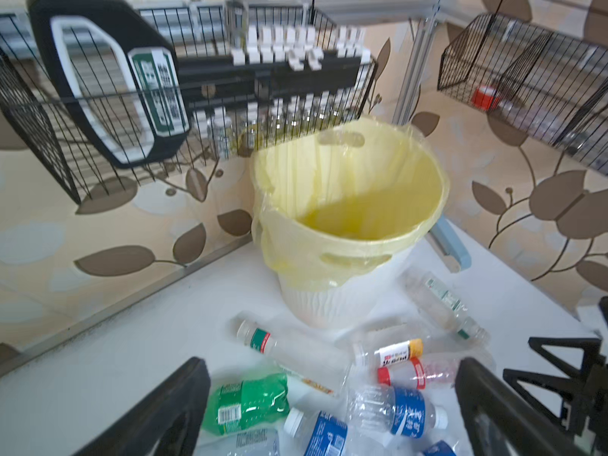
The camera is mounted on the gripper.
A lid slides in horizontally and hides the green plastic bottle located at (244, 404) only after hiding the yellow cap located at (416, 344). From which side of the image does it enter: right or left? Right
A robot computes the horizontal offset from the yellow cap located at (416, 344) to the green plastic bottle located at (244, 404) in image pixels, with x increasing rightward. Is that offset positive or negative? Negative
